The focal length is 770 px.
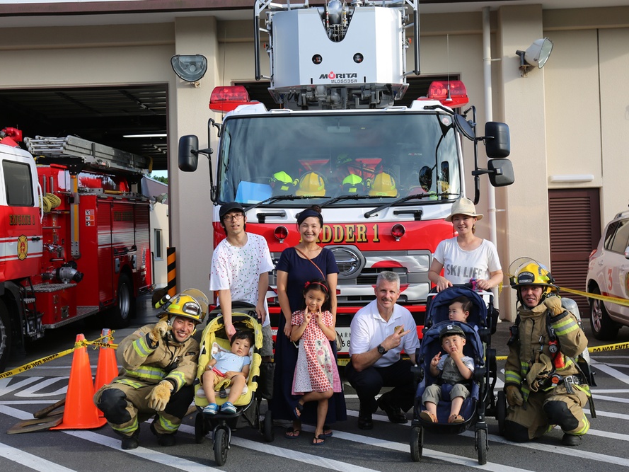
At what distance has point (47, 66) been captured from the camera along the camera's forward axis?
1324 centimetres

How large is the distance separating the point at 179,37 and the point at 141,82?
1.05 metres

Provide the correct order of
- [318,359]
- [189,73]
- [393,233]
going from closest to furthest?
[318,359]
[393,233]
[189,73]

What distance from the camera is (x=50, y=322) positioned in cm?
995

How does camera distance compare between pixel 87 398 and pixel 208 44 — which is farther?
pixel 208 44

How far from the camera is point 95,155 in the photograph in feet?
38.8

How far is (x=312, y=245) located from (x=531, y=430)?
7.00 feet

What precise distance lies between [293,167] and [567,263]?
22.9 ft

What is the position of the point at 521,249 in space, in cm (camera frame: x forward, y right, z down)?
(1233, 331, 22)

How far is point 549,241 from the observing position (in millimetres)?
12530

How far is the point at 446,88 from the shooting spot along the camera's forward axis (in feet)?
28.5

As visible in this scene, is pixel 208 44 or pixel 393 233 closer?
pixel 393 233

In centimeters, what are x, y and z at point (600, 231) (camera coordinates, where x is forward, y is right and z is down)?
(1269, 470, -7)

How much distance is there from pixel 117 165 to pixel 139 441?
7.77 meters

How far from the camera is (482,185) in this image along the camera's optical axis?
12.7m

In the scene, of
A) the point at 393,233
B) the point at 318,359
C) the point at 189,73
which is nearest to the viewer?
the point at 318,359

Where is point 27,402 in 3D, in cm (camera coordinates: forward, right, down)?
(741, -276, 160)

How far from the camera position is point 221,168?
25.4ft

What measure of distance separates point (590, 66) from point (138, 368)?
388 inches

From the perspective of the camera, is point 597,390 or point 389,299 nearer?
point 389,299

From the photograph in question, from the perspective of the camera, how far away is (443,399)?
17.9 feet

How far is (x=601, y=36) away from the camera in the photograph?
1274cm

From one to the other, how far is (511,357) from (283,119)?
135 inches
